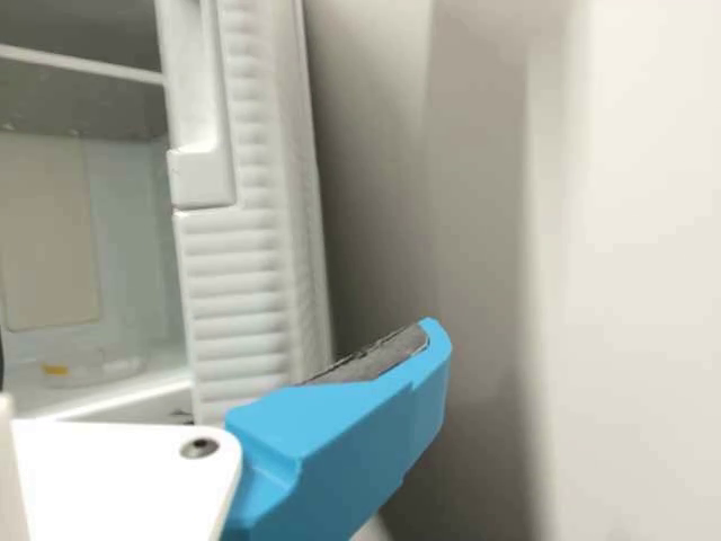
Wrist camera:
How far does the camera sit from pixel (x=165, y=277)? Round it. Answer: approximately 68 centimeters
